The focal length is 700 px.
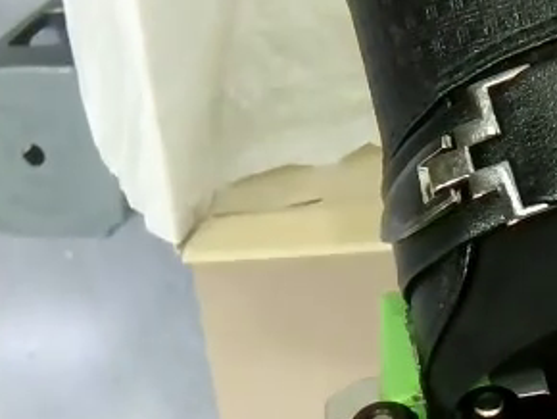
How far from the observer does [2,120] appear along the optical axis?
36.93 inches

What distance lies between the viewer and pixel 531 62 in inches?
4.04

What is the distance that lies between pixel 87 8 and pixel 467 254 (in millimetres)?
220

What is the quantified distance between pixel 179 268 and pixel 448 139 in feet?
4.686

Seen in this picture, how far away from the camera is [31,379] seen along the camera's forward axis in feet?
5.684

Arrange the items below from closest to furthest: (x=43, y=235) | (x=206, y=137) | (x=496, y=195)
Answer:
(x=496, y=195)
(x=206, y=137)
(x=43, y=235)

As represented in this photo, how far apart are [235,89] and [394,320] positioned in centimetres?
19.9

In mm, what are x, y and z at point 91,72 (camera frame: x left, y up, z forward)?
(83, 60, 297)

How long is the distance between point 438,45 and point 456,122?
0.014m

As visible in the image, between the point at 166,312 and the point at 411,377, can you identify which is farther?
the point at 166,312

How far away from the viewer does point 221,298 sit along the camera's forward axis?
432 millimetres

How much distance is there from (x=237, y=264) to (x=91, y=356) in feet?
4.463

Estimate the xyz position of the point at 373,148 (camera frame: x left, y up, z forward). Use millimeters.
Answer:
(-48, 30, 351)

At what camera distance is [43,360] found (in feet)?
5.558

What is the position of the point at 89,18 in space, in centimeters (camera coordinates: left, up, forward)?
(8.0, 7.9, 27.9)

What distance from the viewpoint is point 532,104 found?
0.335 feet

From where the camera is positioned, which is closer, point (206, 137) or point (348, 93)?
point (206, 137)

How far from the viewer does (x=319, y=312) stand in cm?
42.8

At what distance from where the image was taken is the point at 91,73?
0.297 metres

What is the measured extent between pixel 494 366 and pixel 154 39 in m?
0.190

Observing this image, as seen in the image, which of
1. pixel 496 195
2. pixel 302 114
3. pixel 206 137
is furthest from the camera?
pixel 302 114

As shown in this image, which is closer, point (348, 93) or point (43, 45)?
point (348, 93)

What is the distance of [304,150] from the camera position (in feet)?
1.133
